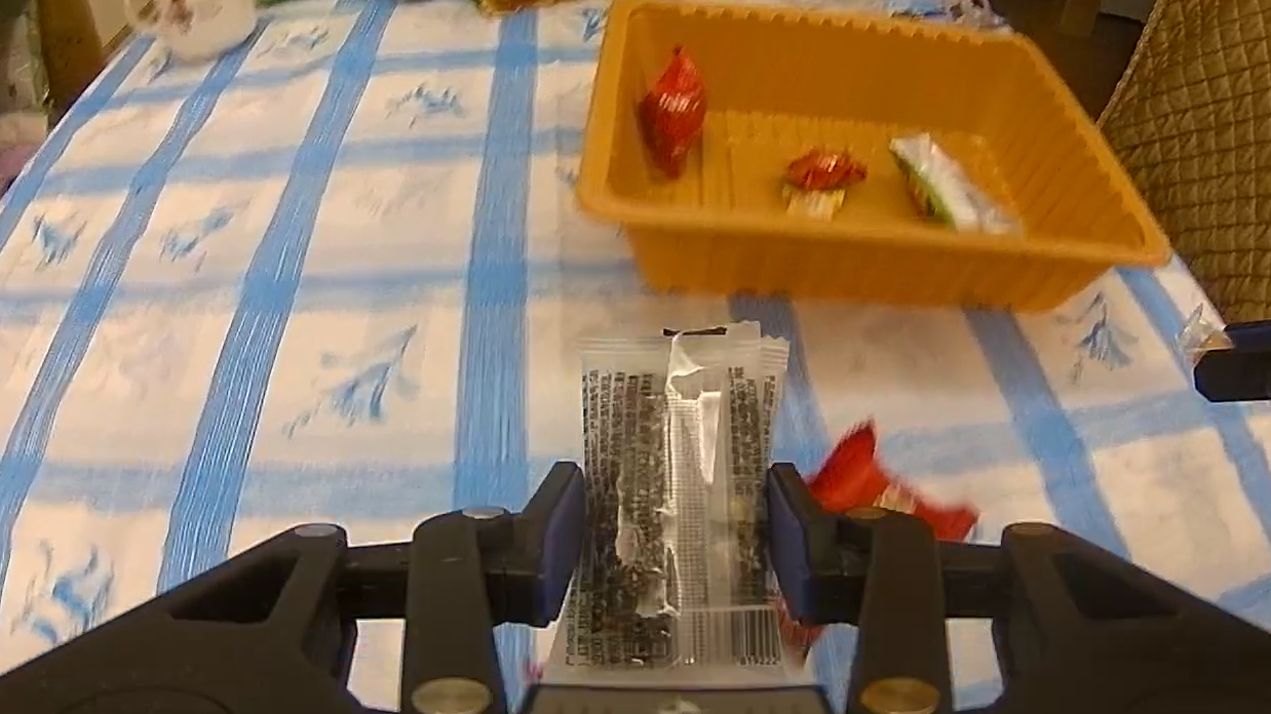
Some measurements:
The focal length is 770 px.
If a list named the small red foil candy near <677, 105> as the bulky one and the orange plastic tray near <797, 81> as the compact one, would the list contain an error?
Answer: yes
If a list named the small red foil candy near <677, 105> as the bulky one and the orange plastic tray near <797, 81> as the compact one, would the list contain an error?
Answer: yes
